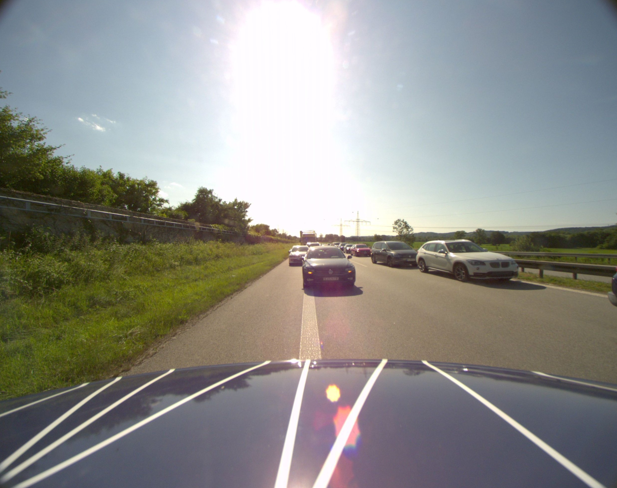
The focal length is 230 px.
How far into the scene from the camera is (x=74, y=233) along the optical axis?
24.0ft

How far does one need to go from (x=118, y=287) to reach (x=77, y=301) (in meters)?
1.41

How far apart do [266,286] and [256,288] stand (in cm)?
42

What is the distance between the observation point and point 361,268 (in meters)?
14.4

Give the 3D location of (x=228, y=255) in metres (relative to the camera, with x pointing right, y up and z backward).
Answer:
(-6.28, -0.87, -17.73)

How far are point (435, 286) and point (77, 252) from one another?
39.4 ft

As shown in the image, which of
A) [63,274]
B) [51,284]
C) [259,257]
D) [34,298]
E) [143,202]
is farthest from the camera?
[259,257]

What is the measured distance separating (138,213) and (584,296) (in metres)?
18.1

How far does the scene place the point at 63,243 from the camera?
268 inches

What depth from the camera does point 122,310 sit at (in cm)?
576

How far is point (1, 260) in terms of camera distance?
17.6ft

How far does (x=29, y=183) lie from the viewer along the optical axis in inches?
281

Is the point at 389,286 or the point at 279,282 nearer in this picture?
the point at 389,286

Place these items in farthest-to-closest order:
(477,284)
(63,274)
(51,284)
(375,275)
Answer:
(375,275), (477,284), (63,274), (51,284)

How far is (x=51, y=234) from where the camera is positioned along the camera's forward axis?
22.2 feet

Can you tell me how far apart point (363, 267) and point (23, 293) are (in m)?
14.3

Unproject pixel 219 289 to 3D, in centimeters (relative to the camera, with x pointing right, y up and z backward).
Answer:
(-320, -164, -813)

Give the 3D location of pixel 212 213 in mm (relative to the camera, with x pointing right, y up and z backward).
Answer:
(-9590, 3043, -22834)

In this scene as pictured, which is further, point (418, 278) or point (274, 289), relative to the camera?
point (418, 278)

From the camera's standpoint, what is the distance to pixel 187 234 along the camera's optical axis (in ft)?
47.8

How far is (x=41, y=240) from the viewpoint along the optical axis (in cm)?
625

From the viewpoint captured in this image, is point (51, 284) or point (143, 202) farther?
point (143, 202)

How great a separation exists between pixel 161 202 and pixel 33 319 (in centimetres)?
965
